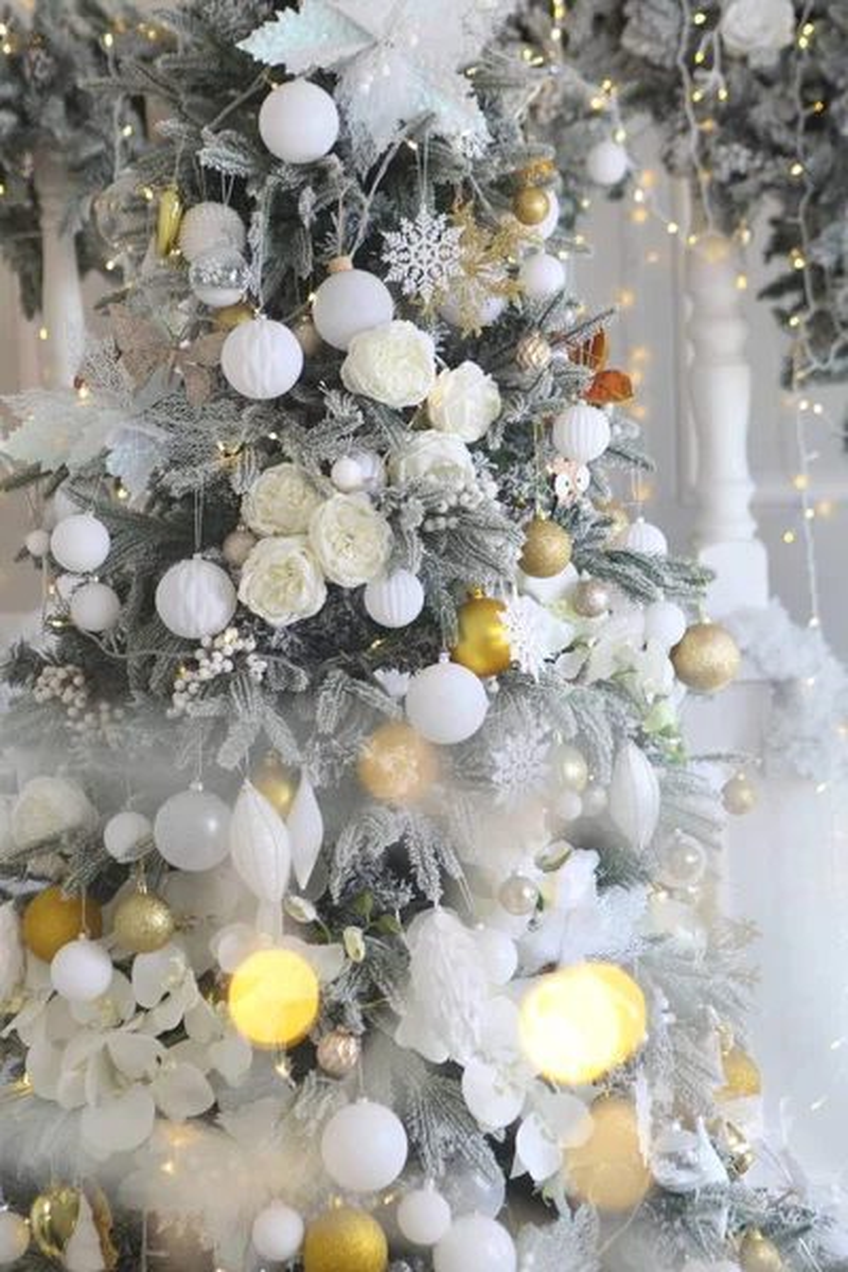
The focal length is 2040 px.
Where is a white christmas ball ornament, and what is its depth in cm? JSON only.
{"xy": [363, 1147], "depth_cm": 183.1}
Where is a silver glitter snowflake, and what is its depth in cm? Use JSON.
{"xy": [425, 255], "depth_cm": 193.9}
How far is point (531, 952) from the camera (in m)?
1.994
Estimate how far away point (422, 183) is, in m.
1.968
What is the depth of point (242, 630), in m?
1.914
